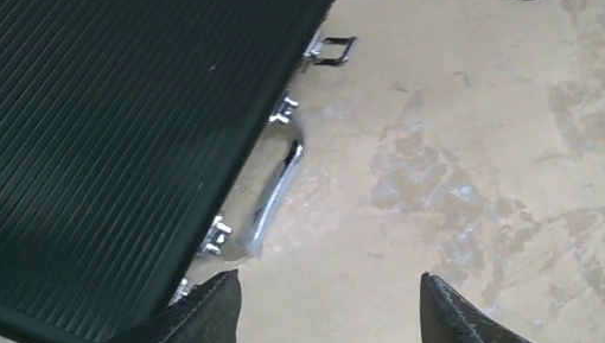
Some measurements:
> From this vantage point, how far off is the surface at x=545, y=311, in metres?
0.427
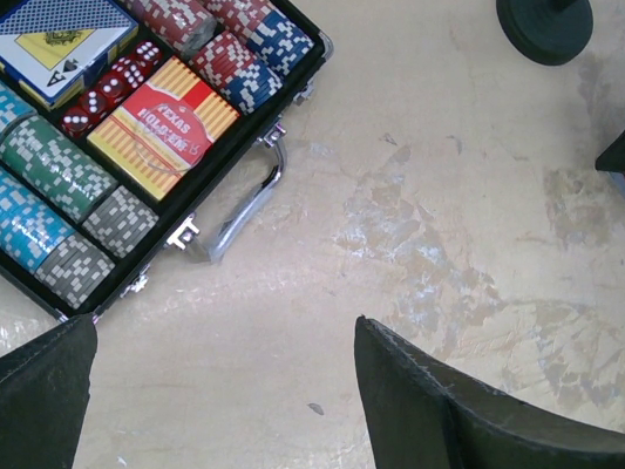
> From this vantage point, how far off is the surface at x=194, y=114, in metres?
0.357
